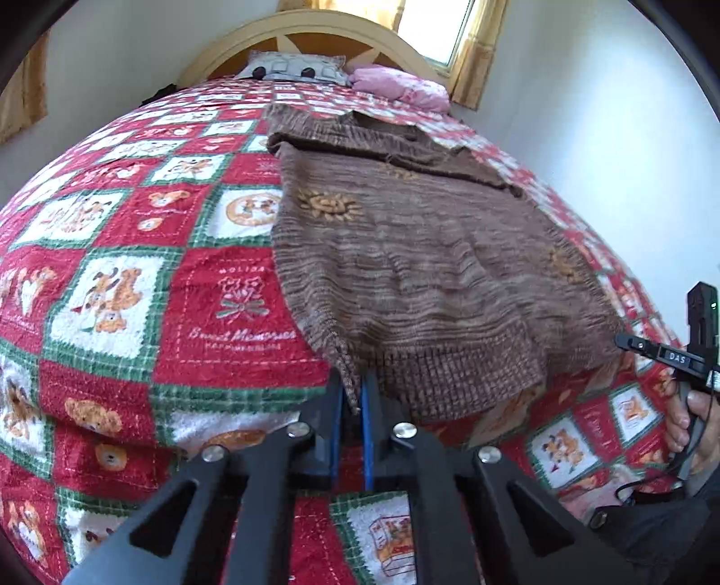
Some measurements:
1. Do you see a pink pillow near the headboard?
Yes, there is a pink pillow near the headboard.
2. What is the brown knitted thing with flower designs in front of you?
A sweater
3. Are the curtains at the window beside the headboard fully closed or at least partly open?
At least partly open
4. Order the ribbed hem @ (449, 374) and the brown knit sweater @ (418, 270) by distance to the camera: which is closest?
ribbed hem
